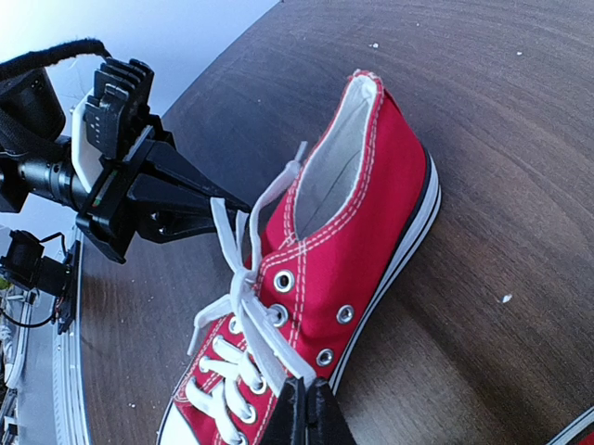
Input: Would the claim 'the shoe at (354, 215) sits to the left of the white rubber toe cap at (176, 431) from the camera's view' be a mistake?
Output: Yes
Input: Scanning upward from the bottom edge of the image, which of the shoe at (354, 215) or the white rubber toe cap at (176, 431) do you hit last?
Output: The shoe
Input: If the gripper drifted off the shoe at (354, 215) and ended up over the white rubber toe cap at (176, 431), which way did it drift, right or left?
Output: Left
